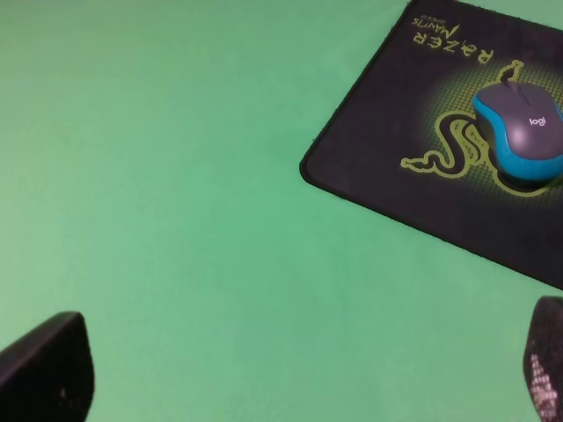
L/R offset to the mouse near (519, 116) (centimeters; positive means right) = 17
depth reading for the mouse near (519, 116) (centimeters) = 39
